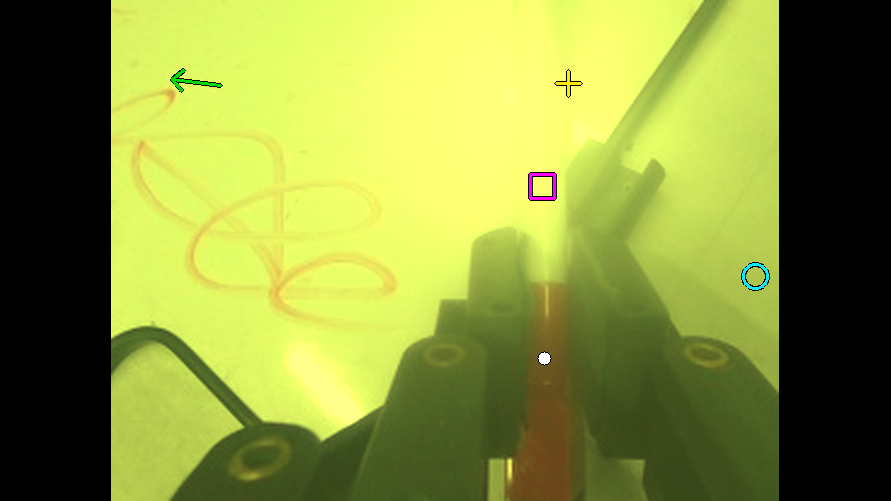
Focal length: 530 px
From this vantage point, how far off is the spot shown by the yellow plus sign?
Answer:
4.7 in.
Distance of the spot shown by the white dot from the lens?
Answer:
3.4 in.
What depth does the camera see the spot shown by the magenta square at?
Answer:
3.8 in.
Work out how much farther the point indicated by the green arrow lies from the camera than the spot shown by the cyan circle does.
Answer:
2.9 in.
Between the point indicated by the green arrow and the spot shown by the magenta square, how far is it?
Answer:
5.2 in.
